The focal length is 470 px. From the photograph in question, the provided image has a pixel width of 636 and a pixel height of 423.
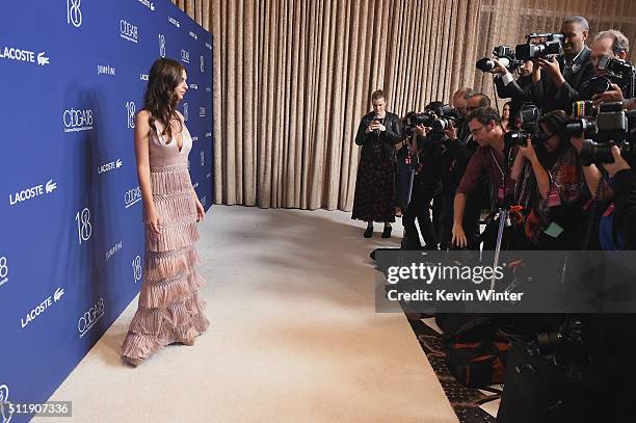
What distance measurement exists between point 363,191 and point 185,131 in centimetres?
226

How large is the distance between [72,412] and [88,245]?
2.38 ft

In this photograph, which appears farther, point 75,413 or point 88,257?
point 88,257

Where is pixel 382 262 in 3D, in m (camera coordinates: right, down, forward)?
(0.50, 0.39, 3.61)

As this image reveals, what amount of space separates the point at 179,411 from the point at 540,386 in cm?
133

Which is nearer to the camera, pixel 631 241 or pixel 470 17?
pixel 631 241

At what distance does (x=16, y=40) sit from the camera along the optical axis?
1582 millimetres

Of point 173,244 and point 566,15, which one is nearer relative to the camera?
point 173,244

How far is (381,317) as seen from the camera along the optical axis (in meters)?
2.79

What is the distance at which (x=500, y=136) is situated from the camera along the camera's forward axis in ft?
7.92

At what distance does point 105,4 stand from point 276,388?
77.0 inches

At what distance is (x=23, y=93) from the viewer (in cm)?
164

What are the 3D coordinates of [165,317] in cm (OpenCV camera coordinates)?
(-72, 50, 225)

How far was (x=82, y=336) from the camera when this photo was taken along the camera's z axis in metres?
2.14

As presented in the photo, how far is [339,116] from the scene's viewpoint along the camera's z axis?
5.25 m

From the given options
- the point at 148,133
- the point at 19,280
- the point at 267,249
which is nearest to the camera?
the point at 19,280

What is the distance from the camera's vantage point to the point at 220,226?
4.50 metres

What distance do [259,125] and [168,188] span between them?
10.5ft

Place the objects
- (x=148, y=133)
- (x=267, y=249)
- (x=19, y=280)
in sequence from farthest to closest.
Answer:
1. (x=267, y=249)
2. (x=148, y=133)
3. (x=19, y=280)

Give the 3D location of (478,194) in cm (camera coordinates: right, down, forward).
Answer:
(90, -9, 264)

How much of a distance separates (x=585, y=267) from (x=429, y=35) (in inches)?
155

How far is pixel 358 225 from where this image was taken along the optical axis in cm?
482

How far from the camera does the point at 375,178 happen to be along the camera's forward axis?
417 centimetres
